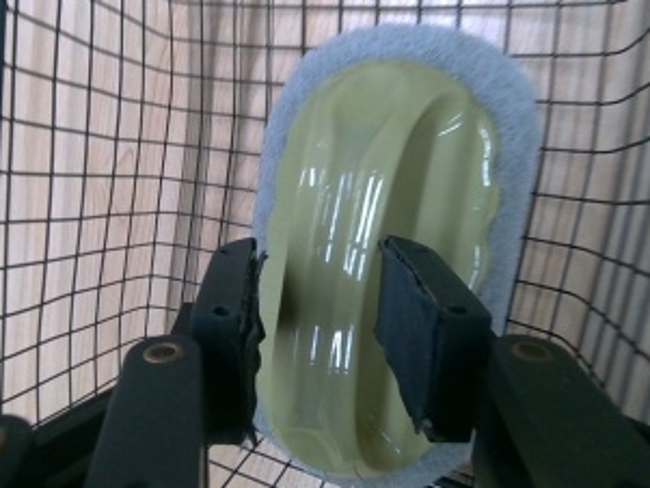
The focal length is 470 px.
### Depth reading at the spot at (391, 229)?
about 9.7 centimeters

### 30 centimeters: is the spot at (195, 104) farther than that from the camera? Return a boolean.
false

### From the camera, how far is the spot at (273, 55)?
about 16.6 centimeters

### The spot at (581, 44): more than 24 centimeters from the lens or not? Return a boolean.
false

